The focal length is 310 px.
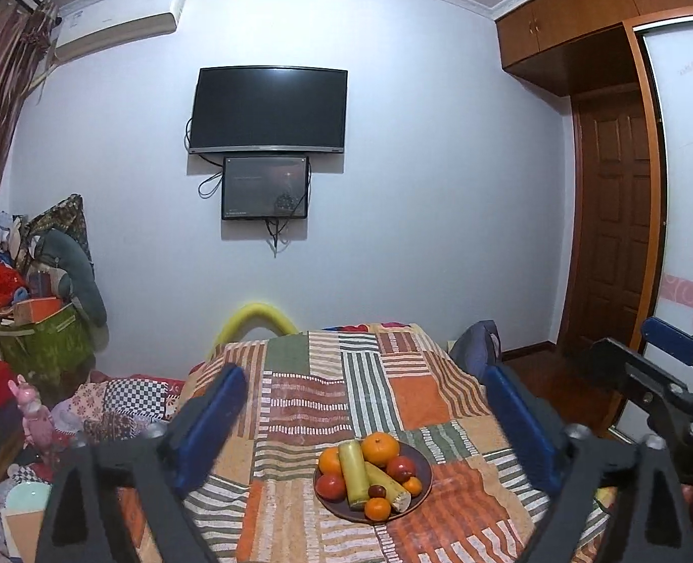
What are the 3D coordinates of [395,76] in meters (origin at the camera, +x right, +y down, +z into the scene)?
(0.240, -1.087, 1.377)

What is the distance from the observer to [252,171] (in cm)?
126.5

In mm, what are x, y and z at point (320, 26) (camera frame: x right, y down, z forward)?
(-166, -1339, 1223)

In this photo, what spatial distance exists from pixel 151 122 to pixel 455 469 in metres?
1.735

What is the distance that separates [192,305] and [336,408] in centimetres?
105.8

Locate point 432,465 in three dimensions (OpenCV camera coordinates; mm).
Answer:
(144, 320, 458)

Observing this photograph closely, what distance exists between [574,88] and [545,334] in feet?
6.242

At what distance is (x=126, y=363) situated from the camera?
135.2cm

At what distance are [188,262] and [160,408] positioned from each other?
0.776 m

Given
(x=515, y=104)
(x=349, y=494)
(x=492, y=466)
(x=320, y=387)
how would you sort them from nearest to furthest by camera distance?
(x=349, y=494), (x=492, y=466), (x=320, y=387), (x=515, y=104)

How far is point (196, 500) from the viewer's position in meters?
0.350

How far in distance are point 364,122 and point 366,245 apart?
2.062ft

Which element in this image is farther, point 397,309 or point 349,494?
point 397,309

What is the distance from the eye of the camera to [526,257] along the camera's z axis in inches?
72.12

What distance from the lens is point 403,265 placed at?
1.615 metres

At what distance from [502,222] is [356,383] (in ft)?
4.917

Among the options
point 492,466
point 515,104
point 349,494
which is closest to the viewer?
point 349,494

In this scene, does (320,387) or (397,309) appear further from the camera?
(397,309)

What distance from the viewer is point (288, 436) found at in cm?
55.8

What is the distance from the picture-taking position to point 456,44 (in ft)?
4.580

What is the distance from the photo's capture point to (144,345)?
1.364 metres

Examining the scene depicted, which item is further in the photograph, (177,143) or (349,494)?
(177,143)

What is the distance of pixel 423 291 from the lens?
1677 millimetres
